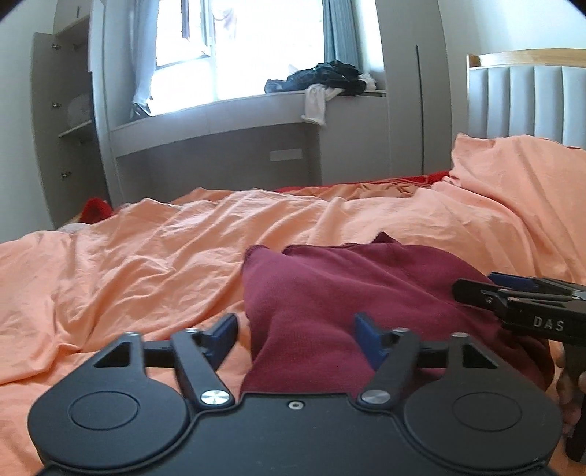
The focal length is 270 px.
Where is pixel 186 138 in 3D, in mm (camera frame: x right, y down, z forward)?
(-695, -717, 1511)

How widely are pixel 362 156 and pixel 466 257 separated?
152.0 centimetres

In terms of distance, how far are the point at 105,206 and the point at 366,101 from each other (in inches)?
63.02

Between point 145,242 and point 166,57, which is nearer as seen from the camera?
point 145,242

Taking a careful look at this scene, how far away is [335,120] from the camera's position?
1.546m

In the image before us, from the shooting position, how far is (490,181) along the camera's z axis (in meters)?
0.512

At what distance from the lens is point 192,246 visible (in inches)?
17.63

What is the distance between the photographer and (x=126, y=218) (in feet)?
1.849

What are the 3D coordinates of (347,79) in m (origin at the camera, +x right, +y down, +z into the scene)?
(0.309, -1.072, 1.430)

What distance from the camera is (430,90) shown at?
1496mm

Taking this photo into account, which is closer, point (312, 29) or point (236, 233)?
point (236, 233)

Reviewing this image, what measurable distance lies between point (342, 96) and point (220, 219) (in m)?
1.389

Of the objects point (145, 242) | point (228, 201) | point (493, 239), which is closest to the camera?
point (493, 239)

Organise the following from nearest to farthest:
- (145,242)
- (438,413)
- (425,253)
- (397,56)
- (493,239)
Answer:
(438,413) → (425,253) → (493,239) → (145,242) → (397,56)

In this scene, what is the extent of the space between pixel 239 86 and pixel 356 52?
1021 mm

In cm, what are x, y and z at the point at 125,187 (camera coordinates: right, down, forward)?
(-119.5, -45.1, 158.3)

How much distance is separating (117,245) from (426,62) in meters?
2.045

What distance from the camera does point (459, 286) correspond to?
0.189m

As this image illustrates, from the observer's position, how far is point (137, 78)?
152.1 centimetres

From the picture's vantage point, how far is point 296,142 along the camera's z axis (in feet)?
6.838

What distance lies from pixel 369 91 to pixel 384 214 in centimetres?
143.7

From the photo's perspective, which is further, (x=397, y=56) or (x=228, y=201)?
(x=397, y=56)

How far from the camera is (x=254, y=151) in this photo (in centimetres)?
207.4
